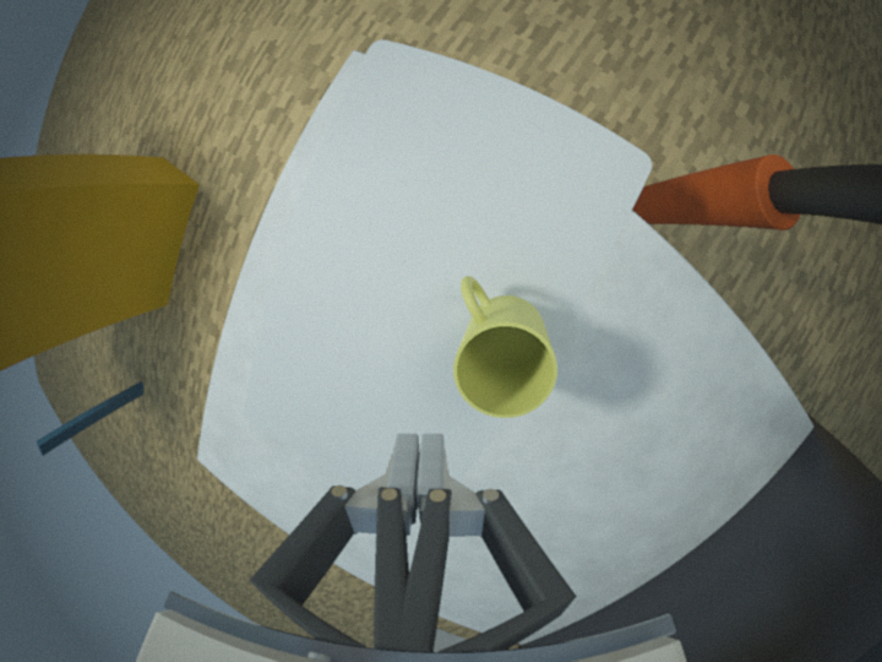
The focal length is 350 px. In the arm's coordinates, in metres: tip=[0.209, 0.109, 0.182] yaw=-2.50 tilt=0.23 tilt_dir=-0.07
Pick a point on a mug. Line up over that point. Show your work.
Mug: at (504, 354)
Spot straight below the gripper: (480, 302)
Offset right in the image ≈ 0.028 m
Offset up in the image ≈ -0.056 m
Image right, in the arm's axes = (cos(yaw), sin(yaw)) = (cos(-2.50), sin(-2.50)) = (-0.801, -0.598)
Image up, in the arm's axes = (-sin(yaw), cos(yaw)) = (0.598, -0.801)
Move = offset right × image right + offset up × image up = 0.028 × (-0.801, -0.598) + (-0.056) × (0.598, -0.801) = (-0.056, 0.028) m
New position = tip + move = (0.209, 0.109) + (-0.056, 0.028) = (0.153, 0.137) m
Distance to move = √((-0.056)² + 0.028²) = 0.063 m
Already lined up (within 0.02 m)? 0.063 ≥ 0.02, so no
